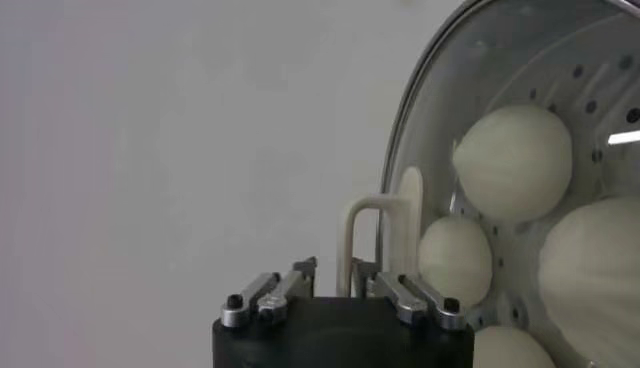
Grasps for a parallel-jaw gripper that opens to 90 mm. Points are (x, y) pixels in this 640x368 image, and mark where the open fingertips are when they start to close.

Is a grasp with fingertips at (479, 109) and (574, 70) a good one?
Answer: No

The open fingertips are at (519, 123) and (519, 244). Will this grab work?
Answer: No

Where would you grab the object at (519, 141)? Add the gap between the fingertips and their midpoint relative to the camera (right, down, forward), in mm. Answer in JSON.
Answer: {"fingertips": [[522, 233], [531, 94]], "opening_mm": 88, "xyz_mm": [131, -14, 208]}

